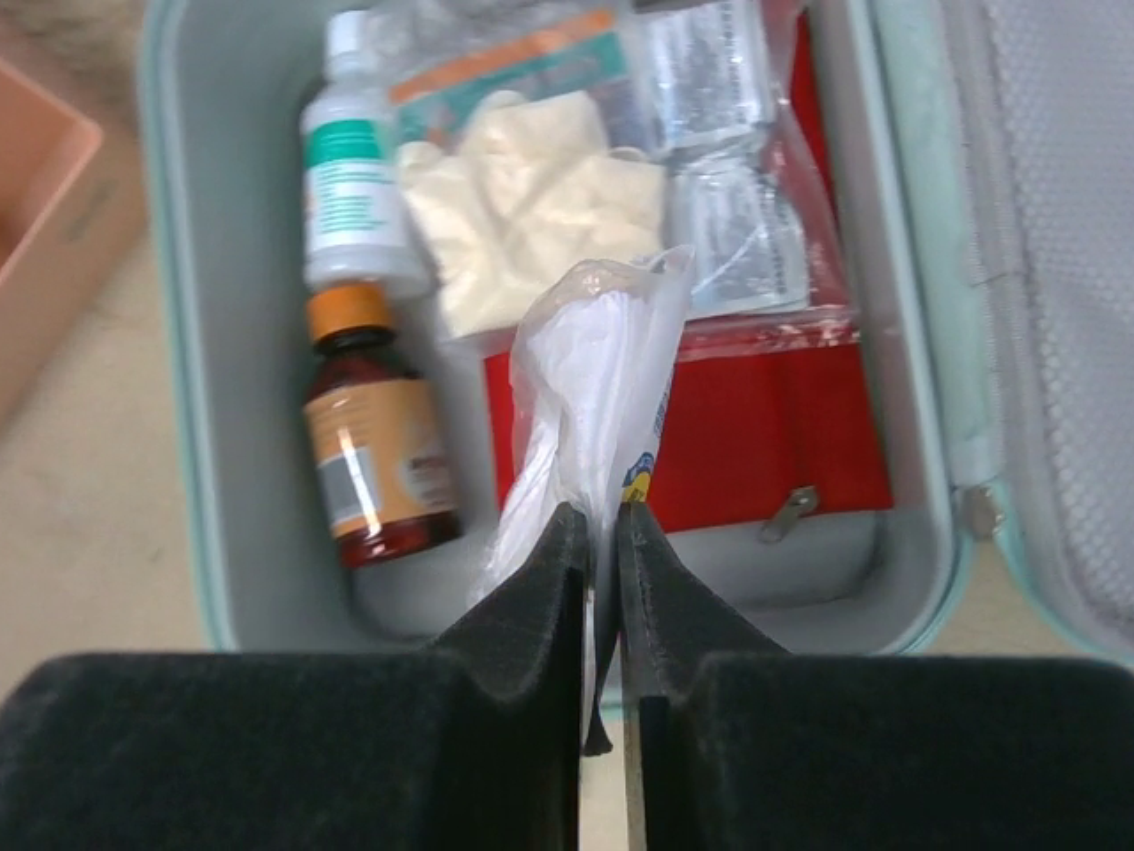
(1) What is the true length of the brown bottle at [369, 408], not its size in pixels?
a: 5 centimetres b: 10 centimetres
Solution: b
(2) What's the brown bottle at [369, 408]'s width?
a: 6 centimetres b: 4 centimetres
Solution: b
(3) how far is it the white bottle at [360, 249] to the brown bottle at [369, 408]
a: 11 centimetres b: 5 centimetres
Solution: b
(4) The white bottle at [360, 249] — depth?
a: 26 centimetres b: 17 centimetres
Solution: a
